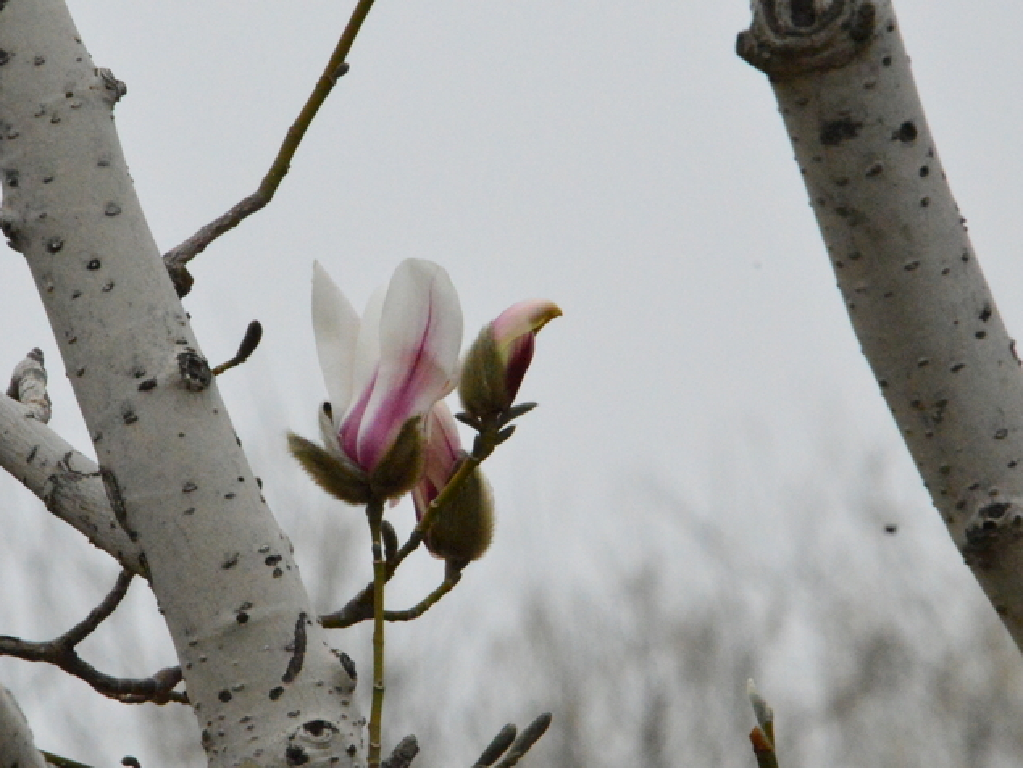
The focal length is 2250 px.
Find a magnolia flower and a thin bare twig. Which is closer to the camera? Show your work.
Magnolia flower: at (381, 378), depth ≈ 72.3 cm
Thin bare twig: at (86, 670), depth ≈ 80.4 cm
Depths: 72.3 < 80.4
Closer: magnolia flower
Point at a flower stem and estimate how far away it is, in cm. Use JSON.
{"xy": [378, 634], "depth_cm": 68.2}
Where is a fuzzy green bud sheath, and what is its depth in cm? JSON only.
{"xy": [502, 357], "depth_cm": 70.2}
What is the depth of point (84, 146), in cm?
72.9
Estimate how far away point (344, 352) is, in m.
0.73
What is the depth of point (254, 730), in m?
0.68
